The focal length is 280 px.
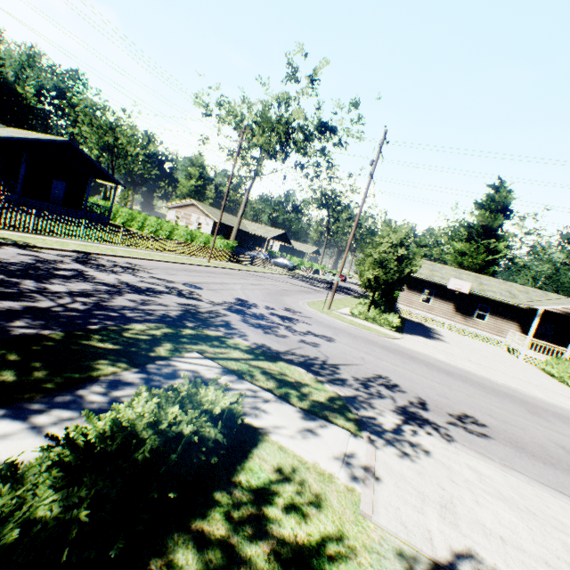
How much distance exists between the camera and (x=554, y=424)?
9.91 m

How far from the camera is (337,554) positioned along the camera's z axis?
3.19 metres

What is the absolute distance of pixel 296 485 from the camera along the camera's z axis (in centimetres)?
396

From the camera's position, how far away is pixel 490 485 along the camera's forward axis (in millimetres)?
5223

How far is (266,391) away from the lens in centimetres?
607

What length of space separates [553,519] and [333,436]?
12.6ft

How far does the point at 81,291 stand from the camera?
8922 mm

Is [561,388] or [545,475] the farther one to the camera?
[561,388]

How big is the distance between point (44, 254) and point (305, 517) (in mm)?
14122

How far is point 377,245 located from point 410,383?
10464 mm

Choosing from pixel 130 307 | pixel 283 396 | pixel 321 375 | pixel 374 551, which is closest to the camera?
pixel 374 551

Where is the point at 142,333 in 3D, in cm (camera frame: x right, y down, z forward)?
(-352, 120, 705)

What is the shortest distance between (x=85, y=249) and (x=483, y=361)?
24.2 metres

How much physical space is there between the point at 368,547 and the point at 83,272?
39.8 feet

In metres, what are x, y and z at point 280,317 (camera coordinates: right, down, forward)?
(-0.19, 1.53, 13.39)

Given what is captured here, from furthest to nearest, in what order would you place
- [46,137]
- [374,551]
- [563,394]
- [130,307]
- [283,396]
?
[46,137], [563,394], [130,307], [283,396], [374,551]

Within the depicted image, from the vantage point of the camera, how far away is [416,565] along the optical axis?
3.34 metres

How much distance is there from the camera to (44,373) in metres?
4.54

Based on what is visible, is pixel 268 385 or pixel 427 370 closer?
pixel 268 385

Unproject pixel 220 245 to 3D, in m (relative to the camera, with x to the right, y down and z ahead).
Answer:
(-7.45, -4.57, 32.88)

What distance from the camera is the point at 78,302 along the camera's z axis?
8055 mm

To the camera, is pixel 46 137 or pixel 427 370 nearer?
pixel 427 370

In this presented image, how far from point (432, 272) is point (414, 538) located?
30.3 metres
